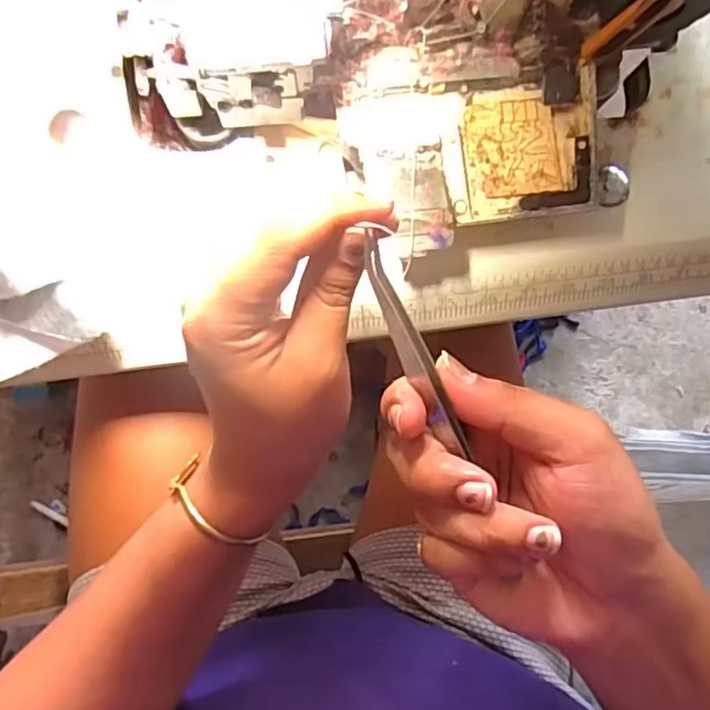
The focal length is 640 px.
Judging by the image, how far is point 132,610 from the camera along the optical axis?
288mm

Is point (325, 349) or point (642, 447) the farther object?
point (642, 447)

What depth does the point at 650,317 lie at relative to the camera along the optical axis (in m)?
1.112

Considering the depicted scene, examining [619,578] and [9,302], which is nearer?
[619,578]

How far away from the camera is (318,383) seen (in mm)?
242

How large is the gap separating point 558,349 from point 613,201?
2.486 ft

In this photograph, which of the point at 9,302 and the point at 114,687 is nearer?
the point at 114,687

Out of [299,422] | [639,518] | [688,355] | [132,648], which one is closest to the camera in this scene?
[639,518]

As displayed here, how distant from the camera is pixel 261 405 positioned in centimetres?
24.3

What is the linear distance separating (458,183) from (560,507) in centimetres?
19.0

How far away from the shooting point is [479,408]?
22.8cm

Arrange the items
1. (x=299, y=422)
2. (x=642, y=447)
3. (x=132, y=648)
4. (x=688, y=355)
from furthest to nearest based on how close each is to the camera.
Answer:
1. (x=688, y=355)
2. (x=642, y=447)
3. (x=132, y=648)
4. (x=299, y=422)

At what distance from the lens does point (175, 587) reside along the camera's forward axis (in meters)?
0.286

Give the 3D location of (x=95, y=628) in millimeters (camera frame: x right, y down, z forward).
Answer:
(-114, 121, 295)

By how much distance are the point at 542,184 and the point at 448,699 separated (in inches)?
11.38

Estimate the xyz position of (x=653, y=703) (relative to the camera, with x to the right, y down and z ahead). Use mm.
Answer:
(125, 146, 257)

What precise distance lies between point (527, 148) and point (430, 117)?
0.192ft

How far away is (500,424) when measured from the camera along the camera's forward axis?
22.7 centimetres

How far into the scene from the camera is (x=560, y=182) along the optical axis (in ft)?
1.138

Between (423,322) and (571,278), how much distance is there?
3.72 inches

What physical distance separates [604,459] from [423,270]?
17.8cm

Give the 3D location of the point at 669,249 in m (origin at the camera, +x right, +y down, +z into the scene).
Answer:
(0.193, -0.064, 0.373)

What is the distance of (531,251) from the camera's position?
36.8 centimetres
